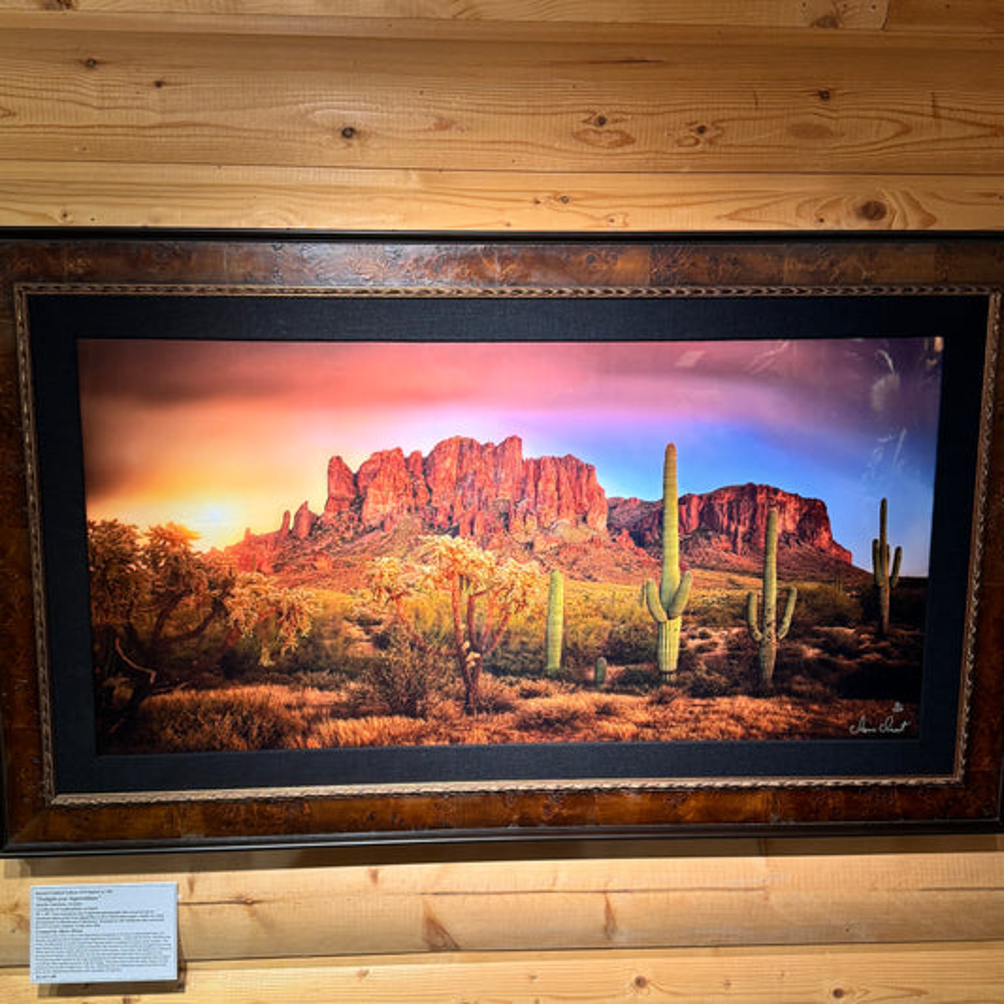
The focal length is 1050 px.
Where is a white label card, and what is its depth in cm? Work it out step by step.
Position in the image: (104, 933)
Endpoints: (31, 937), (176, 929)
Apparent span = √((176 - 31)² + (937 - 929)²) = 145 px
Actual span ≈ 19.0 cm
Distance = focal length × actual span / apparent span = 1050 × 19.0 / 145 = 137.6 cm
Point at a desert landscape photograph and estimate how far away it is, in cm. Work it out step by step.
Position in the image: (507, 543)
Endpoints: (93, 550), (929, 535)
Apparent span = √((929 - 93)² + (550 - 535)²) = 836 px
Actual span ≈ 106.4 cm
Distance = focal length × actual span / apparent span = 1050 × 106.4 / 836 = 133.6 cm
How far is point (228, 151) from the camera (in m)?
1.307
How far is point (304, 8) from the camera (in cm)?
126.6
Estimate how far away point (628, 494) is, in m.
1.341
